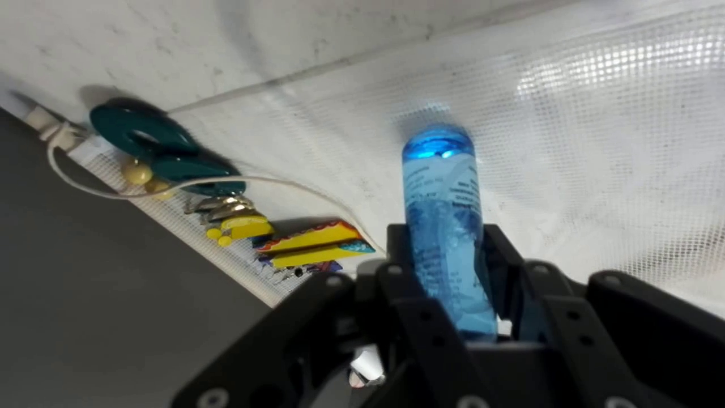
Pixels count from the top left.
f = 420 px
What is the true 3D distance from the spot at pixel (662, 91) to the spot at pixel (144, 361)? Reply in plain English.
The Euclidean distance from the spot at pixel (662, 91) to the spot at pixel (144, 361) measures 40.4 cm.
Could you tell me how far apart the spot at pixel (558, 190) and the translucent blue bottle located at (440, 181) really are? Reply in plain English. Write "null" for anything that's not in the picture.
The Euclidean distance from the spot at pixel (558, 190) to the translucent blue bottle located at (440, 181) measures 7.0 cm.
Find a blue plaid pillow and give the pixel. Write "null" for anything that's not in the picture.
null
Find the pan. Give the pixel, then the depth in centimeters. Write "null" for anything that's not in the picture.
null
Depth of the spot at pixel (266, 297) from the viewer? Reply in plain English.
The spot at pixel (266, 297) lies at roughly 37.6 cm from the camera.
